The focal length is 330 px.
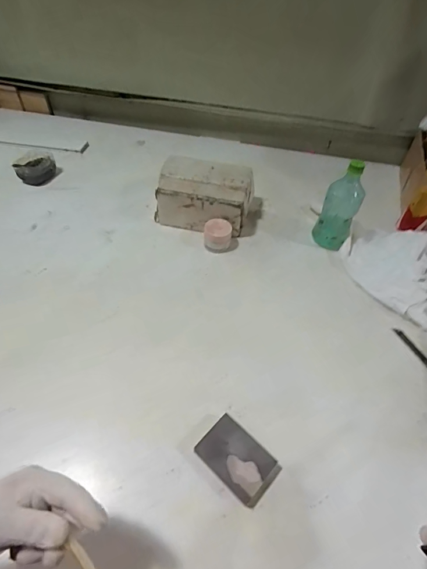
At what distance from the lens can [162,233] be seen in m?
0.78

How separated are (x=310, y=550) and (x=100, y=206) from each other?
0.82 m

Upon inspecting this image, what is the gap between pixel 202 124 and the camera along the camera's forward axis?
115.5 cm

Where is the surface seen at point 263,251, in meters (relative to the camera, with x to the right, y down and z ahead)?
(0.118, -0.080, 0.781)

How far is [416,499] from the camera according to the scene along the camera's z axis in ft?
1.49

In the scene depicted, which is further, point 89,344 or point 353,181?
point 353,181

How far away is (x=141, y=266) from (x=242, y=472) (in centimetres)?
43.9

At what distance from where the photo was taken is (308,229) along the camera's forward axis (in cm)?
82.5

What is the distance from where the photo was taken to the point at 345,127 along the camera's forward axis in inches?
42.10

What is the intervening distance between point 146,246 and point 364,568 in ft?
2.14

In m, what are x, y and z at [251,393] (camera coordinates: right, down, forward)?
(0.065, 0.187, 0.562)

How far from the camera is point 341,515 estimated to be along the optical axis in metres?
0.44

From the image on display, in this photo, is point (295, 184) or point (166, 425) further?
point (295, 184)

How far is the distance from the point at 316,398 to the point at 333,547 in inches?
7.92

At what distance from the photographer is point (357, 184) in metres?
0.68

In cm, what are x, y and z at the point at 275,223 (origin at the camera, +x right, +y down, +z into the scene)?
(16.0, -15.7, 84.7)

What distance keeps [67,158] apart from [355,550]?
3.815ft

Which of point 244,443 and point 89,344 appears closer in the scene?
point 244,443

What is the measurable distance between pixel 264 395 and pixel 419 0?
3.427 ft

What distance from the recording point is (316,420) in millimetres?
533

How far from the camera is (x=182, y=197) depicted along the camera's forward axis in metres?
0.74

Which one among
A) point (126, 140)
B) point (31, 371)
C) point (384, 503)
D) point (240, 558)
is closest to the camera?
point (240, 558)

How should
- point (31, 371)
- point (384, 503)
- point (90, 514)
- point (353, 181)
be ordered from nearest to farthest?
point (90, 514) → point (384, 503) → point (31, 371) → point (353, 181)
